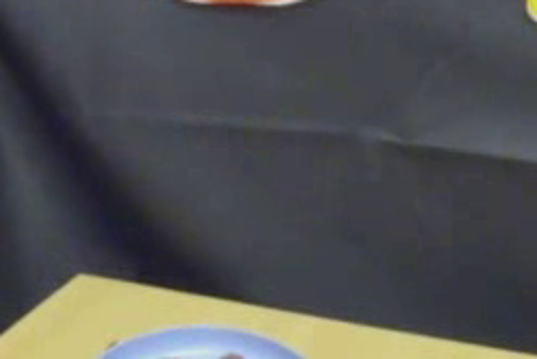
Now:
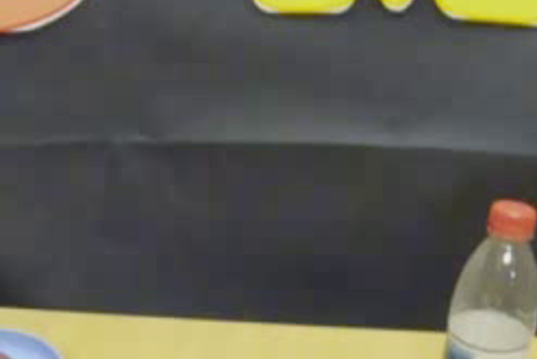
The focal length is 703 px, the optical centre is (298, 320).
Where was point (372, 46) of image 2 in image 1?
out of view
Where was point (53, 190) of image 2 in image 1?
[293, 181]
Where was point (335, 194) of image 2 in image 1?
out of view
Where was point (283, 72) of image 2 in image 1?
out of view
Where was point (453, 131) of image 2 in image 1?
out of view
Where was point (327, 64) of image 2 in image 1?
out of view
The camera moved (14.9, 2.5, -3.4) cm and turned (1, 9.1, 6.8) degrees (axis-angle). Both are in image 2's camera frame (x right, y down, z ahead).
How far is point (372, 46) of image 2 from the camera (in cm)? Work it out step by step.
In image 1: out of view, so can't triangulate
Depth by eye ≈ 74.2 cm
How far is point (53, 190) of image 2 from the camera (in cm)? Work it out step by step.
In image 1: (293, 181)
Lens distortion: too large to triangulate
Depth by eye ≈ 80.6 cm
